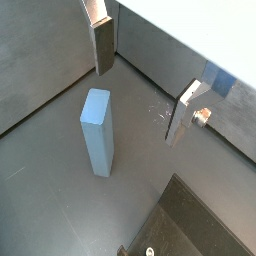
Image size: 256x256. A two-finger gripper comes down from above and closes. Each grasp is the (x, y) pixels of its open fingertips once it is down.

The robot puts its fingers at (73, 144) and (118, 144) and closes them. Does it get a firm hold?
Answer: Yes

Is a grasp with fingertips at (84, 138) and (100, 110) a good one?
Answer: No

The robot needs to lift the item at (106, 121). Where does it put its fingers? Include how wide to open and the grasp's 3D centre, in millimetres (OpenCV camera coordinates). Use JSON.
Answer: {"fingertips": [[75, 142], [120, 112]], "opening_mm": 65, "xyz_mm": [-34, -2, 203]}

